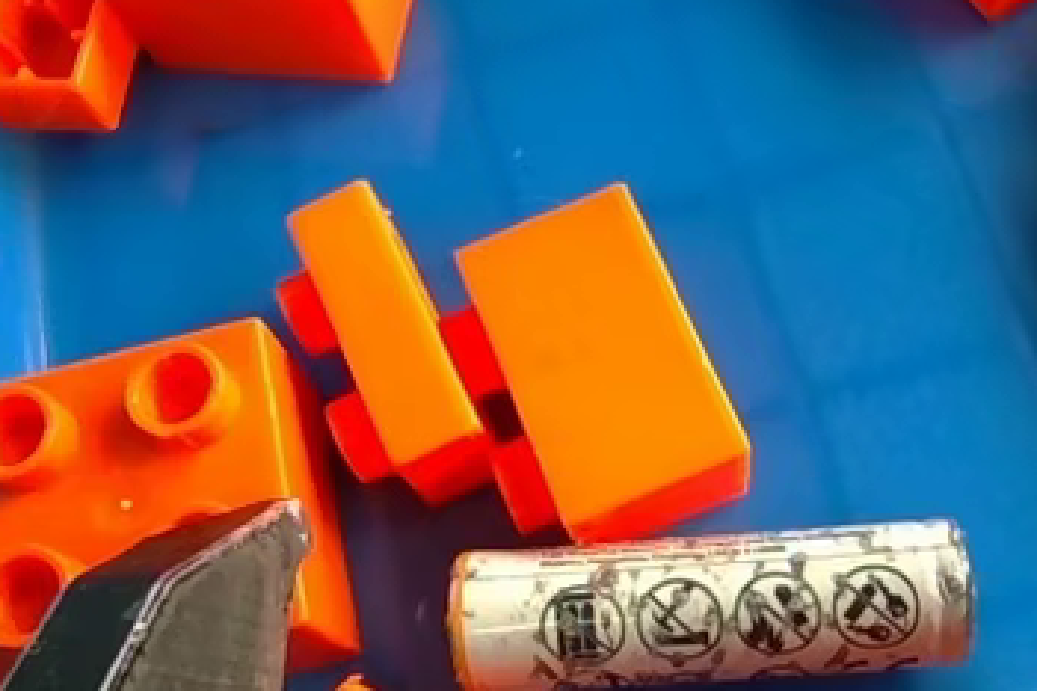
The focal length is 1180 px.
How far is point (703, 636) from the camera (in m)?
0.105
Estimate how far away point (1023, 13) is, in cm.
13.5
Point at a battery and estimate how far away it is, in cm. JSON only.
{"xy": [875, 594], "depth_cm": 10.4}
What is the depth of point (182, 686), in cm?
7.3
